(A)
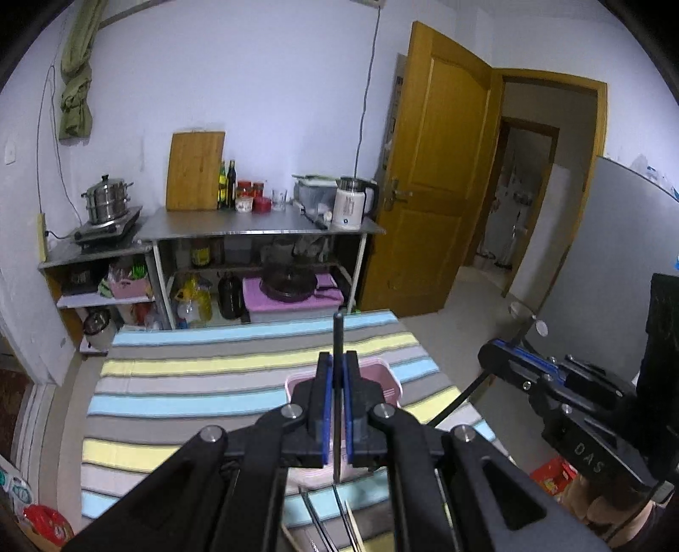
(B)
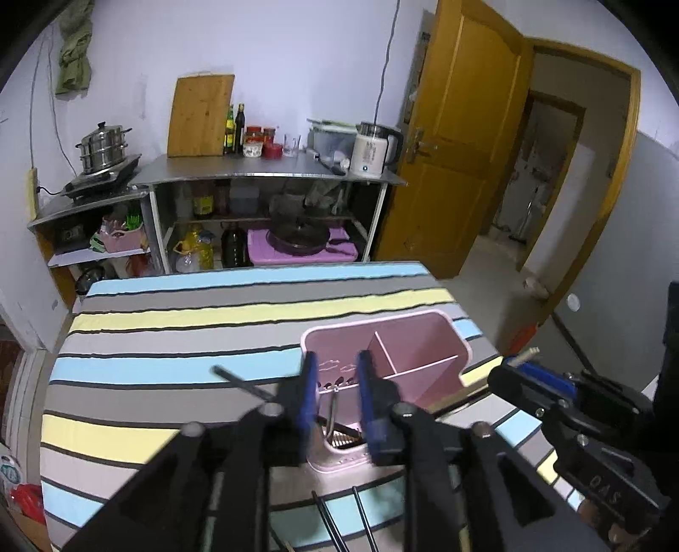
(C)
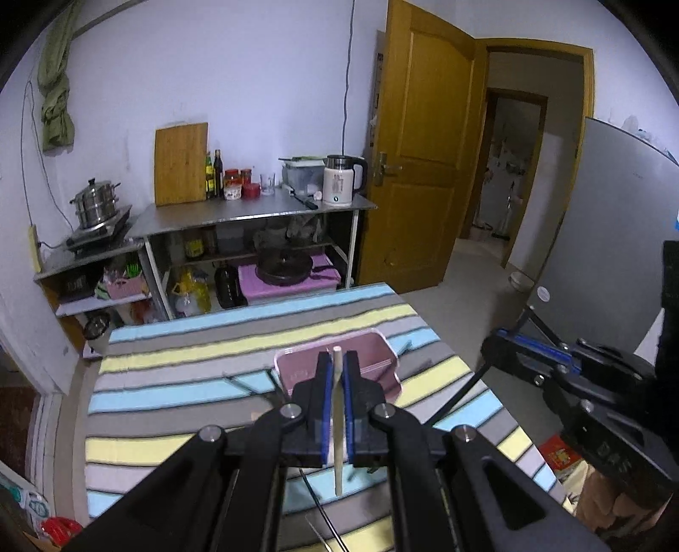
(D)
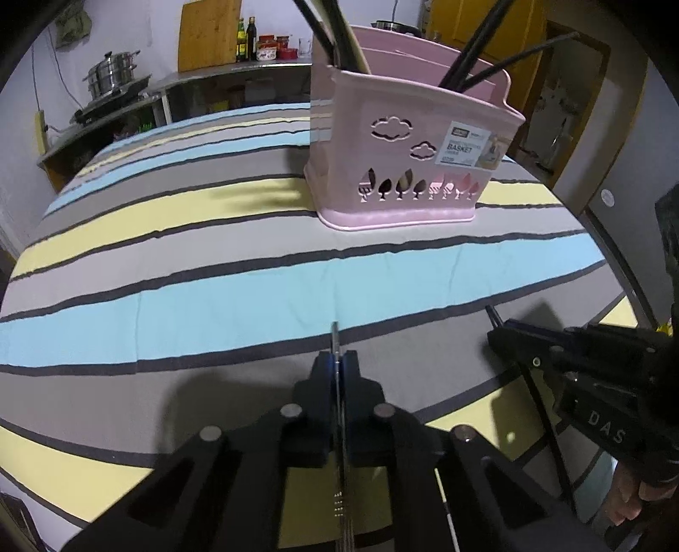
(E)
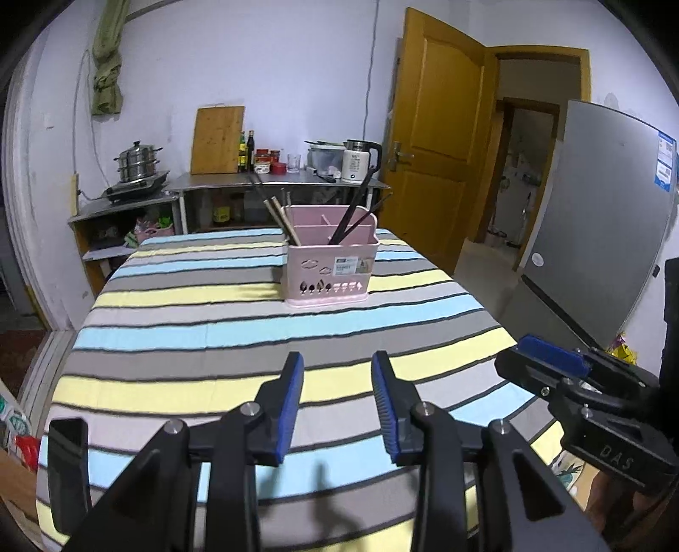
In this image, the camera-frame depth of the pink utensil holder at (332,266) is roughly 0.40 m.
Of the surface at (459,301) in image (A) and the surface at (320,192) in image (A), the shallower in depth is the surface at (320,192) in image (A).
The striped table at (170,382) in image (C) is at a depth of 0.38 m.
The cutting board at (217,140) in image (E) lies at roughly 1.26 m from the camera.
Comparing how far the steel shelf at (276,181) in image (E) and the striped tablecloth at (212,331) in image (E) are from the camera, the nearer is the striped tablecloth.
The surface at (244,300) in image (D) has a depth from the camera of 0.14 m.
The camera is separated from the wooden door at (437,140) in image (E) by 1.36 m.
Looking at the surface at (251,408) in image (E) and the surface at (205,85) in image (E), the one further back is the surface at (205,85) in image (E).
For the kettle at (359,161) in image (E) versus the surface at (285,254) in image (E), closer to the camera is the surface at (285,254) in image (E).
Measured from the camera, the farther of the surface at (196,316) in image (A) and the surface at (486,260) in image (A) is the surface at (486,260) in image (A).
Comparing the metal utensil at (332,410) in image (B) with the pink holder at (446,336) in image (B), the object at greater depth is the pink holder.
